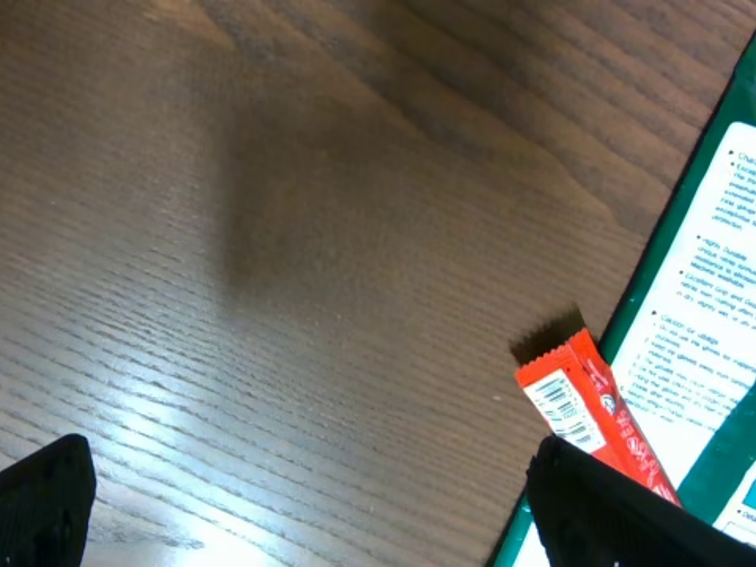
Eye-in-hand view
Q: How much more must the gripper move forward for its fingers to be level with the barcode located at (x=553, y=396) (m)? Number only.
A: 0.083
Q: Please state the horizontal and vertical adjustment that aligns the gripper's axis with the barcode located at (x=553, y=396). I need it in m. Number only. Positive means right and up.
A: [+0.093, -0.050]
